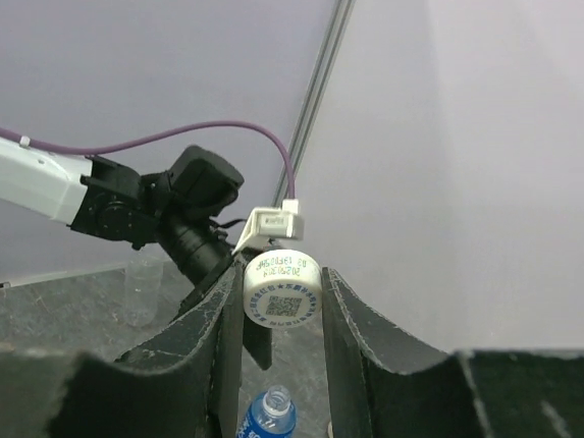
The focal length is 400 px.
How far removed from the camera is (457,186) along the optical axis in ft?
2.40

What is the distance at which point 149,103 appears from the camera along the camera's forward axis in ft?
2.51

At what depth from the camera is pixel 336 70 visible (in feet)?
3.05

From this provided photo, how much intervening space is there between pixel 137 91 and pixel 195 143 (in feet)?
0.56

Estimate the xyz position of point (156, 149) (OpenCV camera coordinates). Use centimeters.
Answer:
(-28.2, -14.5, 82.8)

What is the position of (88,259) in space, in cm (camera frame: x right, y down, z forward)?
(-45.2, 8.9, 87.4)

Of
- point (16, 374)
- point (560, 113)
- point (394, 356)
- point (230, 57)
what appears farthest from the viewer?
point (230, 57)

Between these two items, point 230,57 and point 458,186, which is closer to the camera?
point 458,186

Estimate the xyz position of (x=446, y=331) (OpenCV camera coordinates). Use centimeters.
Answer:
(30.2, 22.0, 77.4)

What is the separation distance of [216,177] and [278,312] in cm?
29.7

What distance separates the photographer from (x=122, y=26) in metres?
0.67

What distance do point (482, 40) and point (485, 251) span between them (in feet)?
1.19

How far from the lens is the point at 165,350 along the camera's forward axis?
0.249ft

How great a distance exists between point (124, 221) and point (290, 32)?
2.056ft

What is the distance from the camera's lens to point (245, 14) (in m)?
0.78

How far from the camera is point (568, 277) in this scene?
1.995ft

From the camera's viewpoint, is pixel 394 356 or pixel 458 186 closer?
pixel 394 356

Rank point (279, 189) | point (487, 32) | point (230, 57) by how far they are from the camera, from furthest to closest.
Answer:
1. point (279, 189)
2. point (230, 57)
3. point (487, 32)

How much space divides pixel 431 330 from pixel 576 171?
0.39 metres

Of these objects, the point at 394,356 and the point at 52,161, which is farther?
the point at 52,161

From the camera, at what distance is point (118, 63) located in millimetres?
697

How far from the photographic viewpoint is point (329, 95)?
957 millimetres

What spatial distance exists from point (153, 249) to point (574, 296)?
26.65 inches
